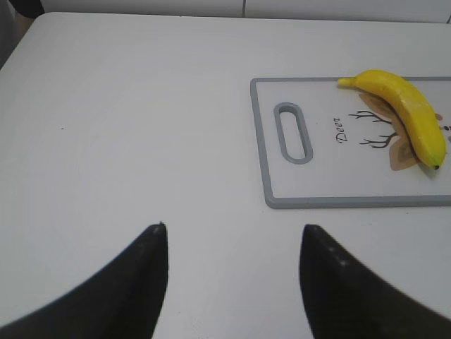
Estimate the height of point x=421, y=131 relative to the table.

Approximately 3.5 centimeters

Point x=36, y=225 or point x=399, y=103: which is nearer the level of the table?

Point x=36, y=225

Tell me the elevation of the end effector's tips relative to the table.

Approximately 22.6 centimeters

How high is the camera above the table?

Approximately 34.0 centimeters

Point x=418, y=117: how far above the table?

Approximately 3.6 centimeters

